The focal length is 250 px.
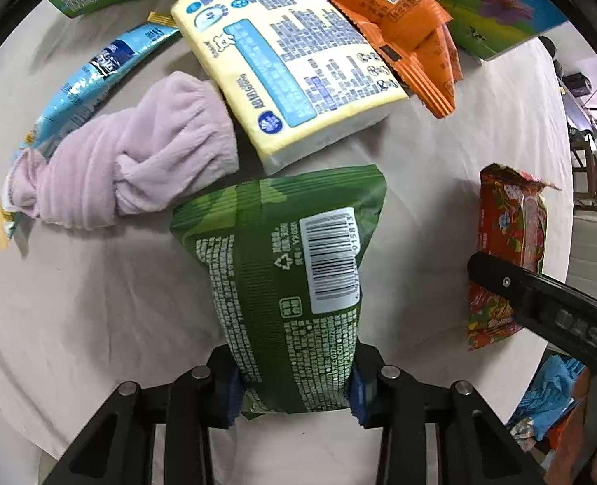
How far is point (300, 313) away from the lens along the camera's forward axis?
0.075m

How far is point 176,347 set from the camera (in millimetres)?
219

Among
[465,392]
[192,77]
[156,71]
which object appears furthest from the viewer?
[156,71]

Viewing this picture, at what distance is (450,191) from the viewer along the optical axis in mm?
222

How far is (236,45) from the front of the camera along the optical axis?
13.2 cm

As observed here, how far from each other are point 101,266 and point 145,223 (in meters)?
0.074

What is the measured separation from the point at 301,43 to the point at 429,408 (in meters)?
0.211

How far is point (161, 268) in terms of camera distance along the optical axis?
0.211 meters

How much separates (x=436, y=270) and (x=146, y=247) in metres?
0.283

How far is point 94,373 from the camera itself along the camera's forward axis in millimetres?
211

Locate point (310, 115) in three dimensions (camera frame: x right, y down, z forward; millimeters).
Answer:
(8, -81, 145)

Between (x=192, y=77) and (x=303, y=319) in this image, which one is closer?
(x=303, y=319)

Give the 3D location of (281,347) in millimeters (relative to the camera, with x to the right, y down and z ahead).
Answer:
(-6, 35, 79)

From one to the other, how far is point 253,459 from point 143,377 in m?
0.172

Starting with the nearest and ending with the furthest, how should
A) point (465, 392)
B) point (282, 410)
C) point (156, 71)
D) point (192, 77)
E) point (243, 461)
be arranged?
1. point (465, 392)
2. point (282, 410)
3. point (192, 77)
4. point (156, 71)
5. point (243, 461)

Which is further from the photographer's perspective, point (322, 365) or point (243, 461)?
point (243, 461)

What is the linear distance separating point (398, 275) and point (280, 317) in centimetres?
18.0

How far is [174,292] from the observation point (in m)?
0.214

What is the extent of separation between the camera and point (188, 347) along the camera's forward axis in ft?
0.721

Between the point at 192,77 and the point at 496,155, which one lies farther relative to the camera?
the point at 496,155

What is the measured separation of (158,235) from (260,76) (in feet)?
0.533

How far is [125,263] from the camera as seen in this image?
0.207 meters

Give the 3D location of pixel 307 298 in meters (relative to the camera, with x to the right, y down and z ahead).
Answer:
(0.003, 0.017, 0.074)
